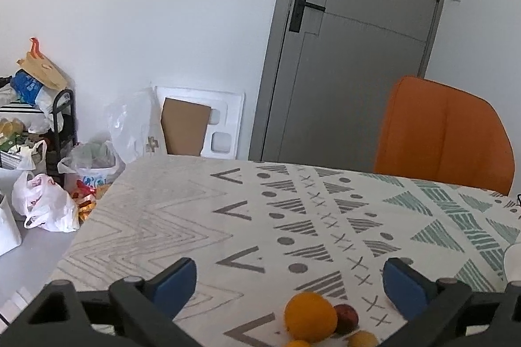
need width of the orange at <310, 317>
About 3.8 cm.

